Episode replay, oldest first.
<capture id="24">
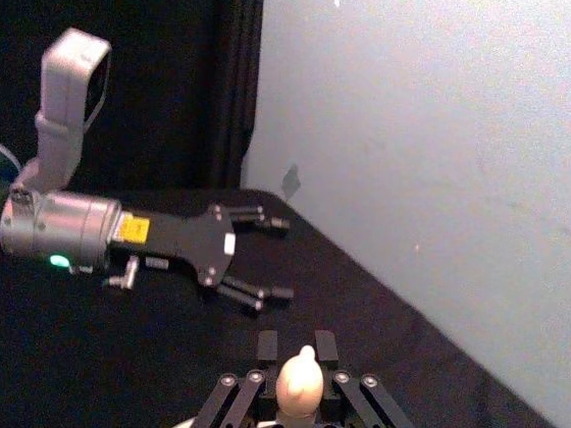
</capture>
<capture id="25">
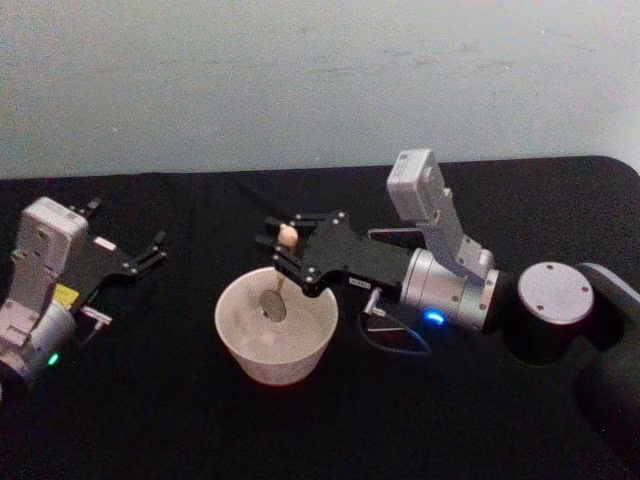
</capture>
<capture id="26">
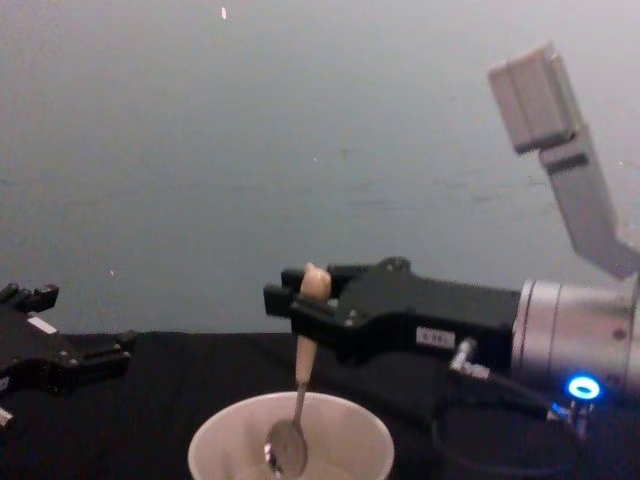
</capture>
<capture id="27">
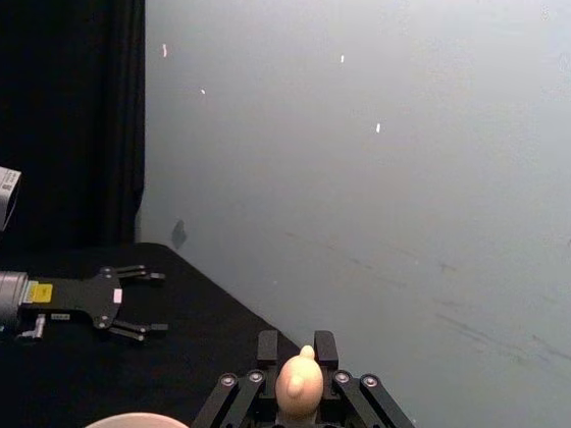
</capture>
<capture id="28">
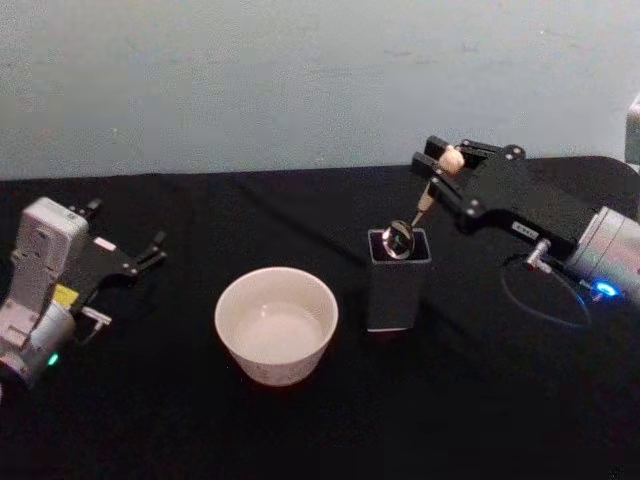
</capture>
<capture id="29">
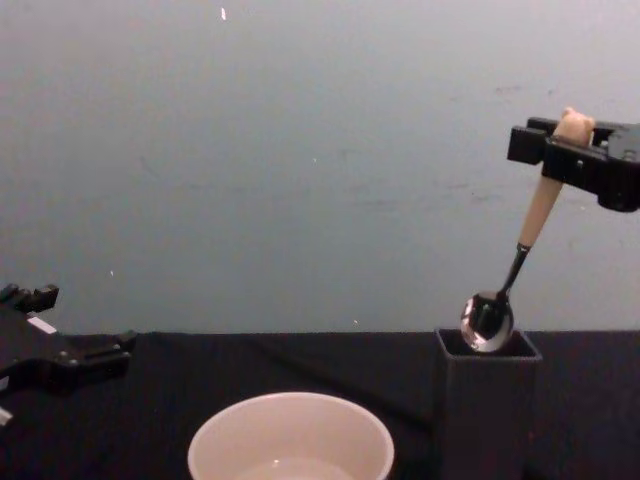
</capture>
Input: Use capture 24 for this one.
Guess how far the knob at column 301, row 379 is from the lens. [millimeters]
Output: 128 mm
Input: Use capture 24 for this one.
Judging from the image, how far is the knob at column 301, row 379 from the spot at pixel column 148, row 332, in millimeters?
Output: 326 mm
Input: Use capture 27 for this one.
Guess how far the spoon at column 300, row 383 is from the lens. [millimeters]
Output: 128 mm
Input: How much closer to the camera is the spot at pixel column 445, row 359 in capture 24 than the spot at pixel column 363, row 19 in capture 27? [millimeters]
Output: 76 mm
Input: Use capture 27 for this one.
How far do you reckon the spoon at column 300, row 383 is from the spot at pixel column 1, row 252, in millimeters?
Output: 1008 mm
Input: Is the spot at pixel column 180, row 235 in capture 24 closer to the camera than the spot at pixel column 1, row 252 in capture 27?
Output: Yes
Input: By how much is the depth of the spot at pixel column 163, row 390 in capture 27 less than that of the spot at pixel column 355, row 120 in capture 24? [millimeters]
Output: 121 mm
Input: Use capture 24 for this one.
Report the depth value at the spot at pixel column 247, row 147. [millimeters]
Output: 967 mm
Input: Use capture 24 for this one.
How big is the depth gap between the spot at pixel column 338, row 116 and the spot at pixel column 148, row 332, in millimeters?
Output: 249 mm
